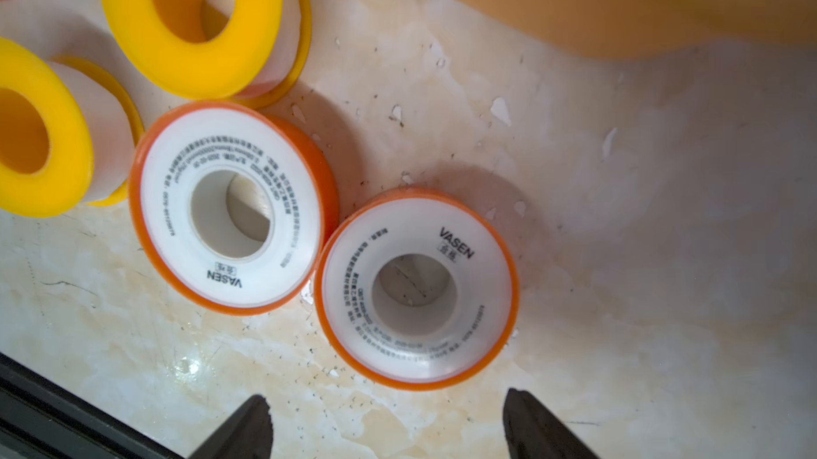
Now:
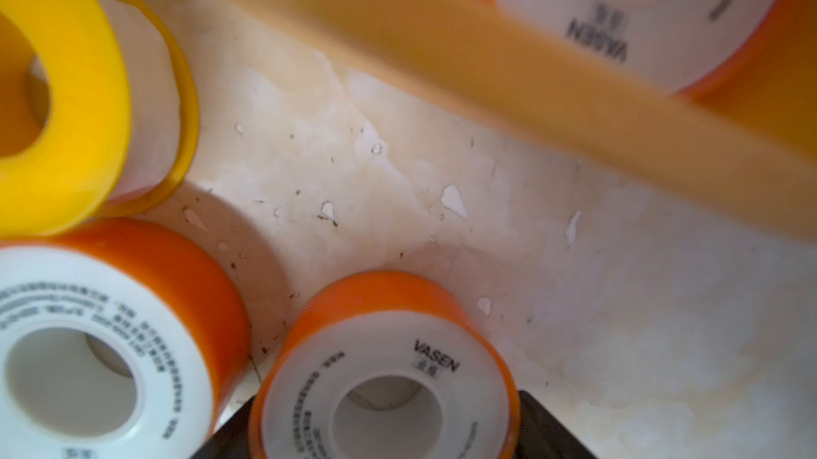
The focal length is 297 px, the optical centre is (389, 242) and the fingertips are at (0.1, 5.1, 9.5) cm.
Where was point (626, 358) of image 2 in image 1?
[651, 277]
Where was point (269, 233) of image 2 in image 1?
[351, 128]
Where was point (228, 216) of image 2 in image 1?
[323, 112]
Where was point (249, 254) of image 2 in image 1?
[334, 145]
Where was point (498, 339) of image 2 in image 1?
[528, 241]
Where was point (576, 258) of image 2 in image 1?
[609, 172]
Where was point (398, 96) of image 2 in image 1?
[463, 16]
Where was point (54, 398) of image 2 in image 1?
[209, 228]
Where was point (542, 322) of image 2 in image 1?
[572, 230]
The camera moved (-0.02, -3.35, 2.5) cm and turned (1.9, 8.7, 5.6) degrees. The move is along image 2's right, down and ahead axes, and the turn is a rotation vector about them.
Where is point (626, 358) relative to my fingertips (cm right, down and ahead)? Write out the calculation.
Match in image 1: (651, 277)
Lens distortion: small
Corrected for the turn = (651, 277) rotated by (-1.9, -8.7, -5.6) degrees = (583, 262)
Disparity in y = 262 - 358 = -96 px
Pixels from centre = 262 - 242 = 20 px
Depth = (focal length * move down - pixels from centre * move ahead) / disparity = (297 * (-3.35) - 20 * 2.5) / (-96) = (-994.95 - 50) / (-96) = -1044.95 / (-96) = 10.9 cm
Right of the camera: about 8.7 cm
Down from the camera: about 4.0 cm
Offset = (right, down, depth) - fingertips = (8.7, 4.0, 10.9) - (0.1, 5.1, 9.5) = (8.6, -1.1, 1.4) cm
Is that point where the fingertips would close? no
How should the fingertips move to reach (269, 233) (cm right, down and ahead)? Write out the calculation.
Match in image 1: (351, 128)
Lens distortion: small, but non-square pixels can throw off triangulation
Depth: about 9.2 cm
Right of the camera = (x - centre x) * depth / focal length = (269 - 389) * 9.2 / 297 = -3.7 cm
Down from the camera = (y - centre y) * depth / focal length = (233 - 242) * 9.2 / 297 = -0.3 cm
Offset = (right, down, depth) - fingertips = (-3.7, -0.3, 9.2) - (0.1, 5.1, 9.5) = (-3.8, -5.4, -0.3) cm
Is that point where the fingertips would close? no
